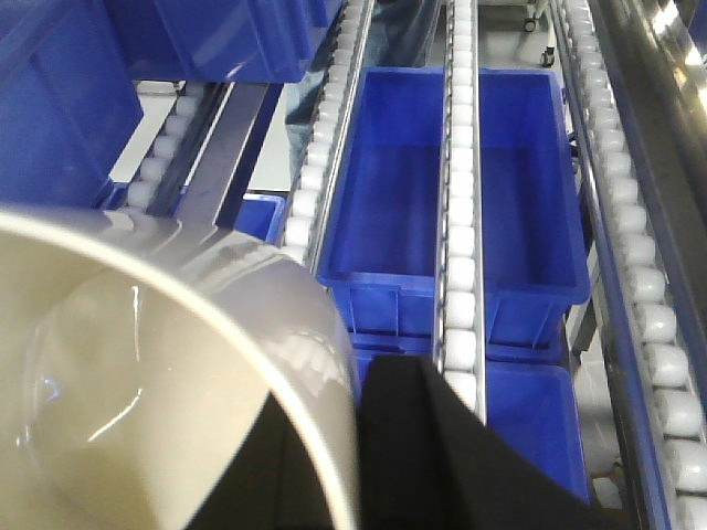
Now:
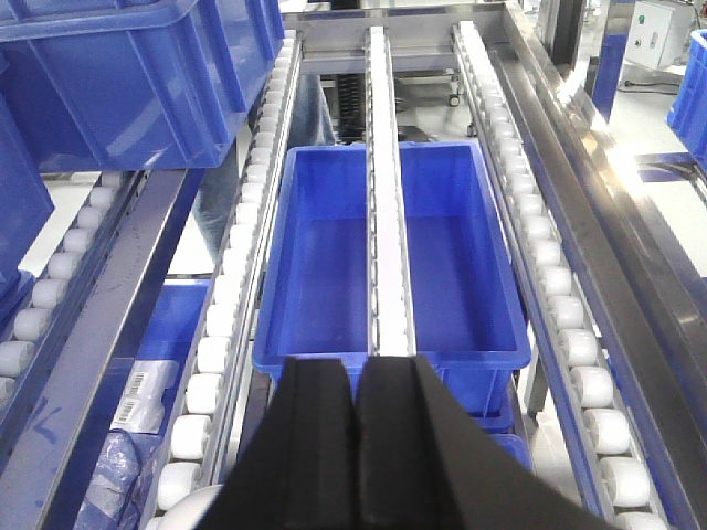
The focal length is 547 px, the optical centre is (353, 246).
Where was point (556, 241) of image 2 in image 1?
[634, 179]
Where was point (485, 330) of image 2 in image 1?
[544, 265]
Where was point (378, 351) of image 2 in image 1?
[445, 273]
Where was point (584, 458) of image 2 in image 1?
[639, 387]
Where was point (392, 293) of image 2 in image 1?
[463, 219]
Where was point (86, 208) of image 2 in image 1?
[173, 116]
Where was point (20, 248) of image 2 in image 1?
[114, 150]
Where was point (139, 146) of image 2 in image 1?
[223, 56]
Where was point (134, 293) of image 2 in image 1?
[221, 199]
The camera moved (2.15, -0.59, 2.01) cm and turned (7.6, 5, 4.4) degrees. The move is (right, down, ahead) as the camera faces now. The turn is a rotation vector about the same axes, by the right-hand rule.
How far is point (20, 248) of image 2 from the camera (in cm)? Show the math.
In image 1: (114, 150)
Lens distortion: small
Corrected for the turn = (114, 150) rotated by (-7.6, -5, -4.4) degrees = (54, 242)
Parallax in x = 54 - 20 = 34 px
Pixels from centre = 54 - 353 = -299 px
Depth = (focal length × move right - pixels from centre × move ahead) / parallax = (547 × 2.15 - (-299) × 2.01) / 34 = (1176.05 - (-600.99)) / 34 = 1777.04 / 34 = 52.3 cm
